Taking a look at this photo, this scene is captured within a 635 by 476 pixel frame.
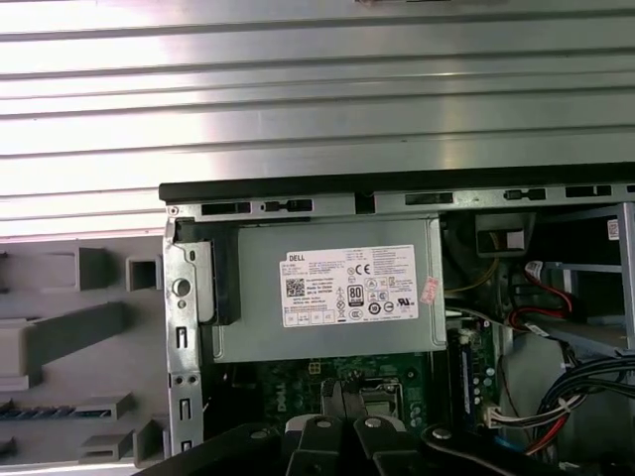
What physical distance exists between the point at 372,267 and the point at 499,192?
8.2 cm

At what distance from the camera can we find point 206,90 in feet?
1.252

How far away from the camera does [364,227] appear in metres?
0.225

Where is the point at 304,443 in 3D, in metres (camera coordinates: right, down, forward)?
(-0.003, 0.053, 0.104)

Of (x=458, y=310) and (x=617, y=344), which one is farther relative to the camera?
(x=458, y=310)

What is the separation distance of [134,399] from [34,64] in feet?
1.109

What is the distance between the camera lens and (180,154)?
0.380 m

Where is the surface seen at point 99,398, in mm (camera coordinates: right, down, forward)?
(-202, 144, 363)

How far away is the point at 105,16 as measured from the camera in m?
0.381

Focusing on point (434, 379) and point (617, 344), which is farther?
point (434, 379)

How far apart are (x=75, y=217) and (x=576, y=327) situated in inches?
17.27

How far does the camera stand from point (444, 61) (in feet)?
1.276

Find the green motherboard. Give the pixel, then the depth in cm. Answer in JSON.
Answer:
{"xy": [299, 381], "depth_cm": 36.1}

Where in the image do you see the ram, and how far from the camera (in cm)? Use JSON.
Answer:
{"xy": [40, 409], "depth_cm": 36.0}

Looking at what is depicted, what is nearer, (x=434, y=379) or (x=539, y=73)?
(x=434, y=379)

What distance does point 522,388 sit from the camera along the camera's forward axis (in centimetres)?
38.1

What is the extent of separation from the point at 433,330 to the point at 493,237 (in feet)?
0.219

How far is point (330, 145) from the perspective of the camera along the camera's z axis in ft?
1.260

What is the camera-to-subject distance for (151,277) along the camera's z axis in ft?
1.179
